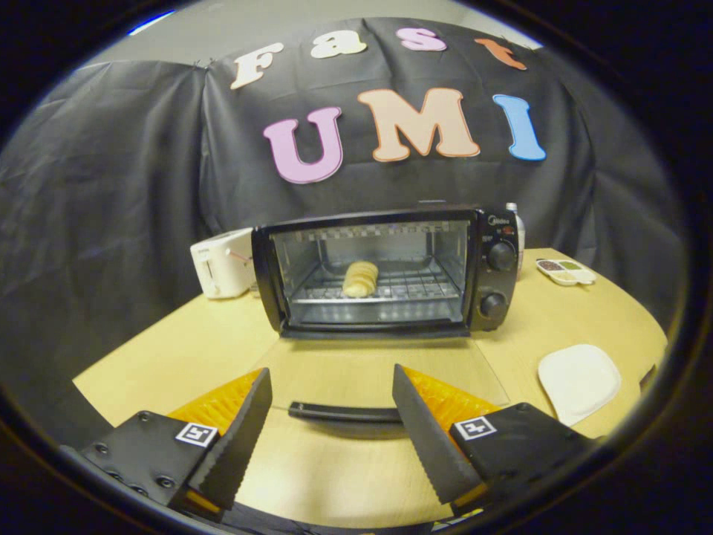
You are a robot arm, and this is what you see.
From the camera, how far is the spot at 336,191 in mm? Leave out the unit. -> 767
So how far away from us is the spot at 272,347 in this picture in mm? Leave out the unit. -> 338
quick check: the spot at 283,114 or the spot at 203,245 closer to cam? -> spot at 203,245
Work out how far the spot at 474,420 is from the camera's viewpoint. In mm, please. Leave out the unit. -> 67
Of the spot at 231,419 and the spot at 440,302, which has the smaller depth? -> spot at 231,419
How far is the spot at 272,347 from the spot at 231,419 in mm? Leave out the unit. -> 284
